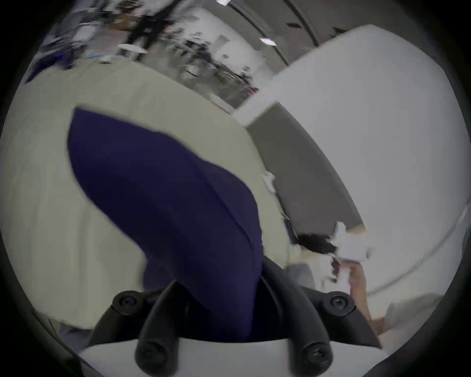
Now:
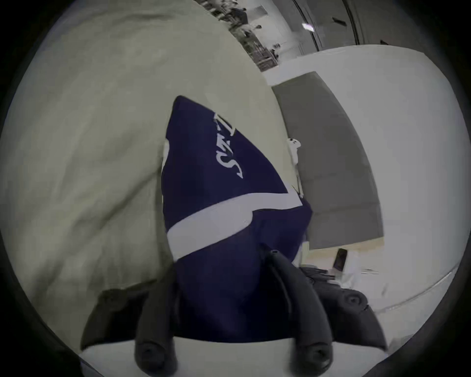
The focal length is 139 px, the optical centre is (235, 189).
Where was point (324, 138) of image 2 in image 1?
[292, 163]
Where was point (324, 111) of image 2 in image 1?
[289, 138]
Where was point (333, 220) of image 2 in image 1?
[313, 227]
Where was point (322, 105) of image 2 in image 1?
[287, 134]
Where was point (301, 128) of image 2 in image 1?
[274, 160]
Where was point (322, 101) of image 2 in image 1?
[286, 130]
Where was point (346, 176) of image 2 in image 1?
[315, 189]
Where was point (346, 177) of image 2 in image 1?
[315, 190]
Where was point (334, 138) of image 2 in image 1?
[300, 161]
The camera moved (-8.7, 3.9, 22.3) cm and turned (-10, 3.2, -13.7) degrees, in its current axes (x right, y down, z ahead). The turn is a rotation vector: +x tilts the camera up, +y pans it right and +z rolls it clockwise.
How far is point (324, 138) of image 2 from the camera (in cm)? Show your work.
Match in image 1: (292, 163)
Lens distortion: too large to triangulate
Estimated depth ≈ 57.8 cm
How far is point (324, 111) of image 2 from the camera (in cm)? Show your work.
Match in image 1: (289, 138)
Lens distortion: too large to triangulate
Estimated depth ≈ 58.9 cm
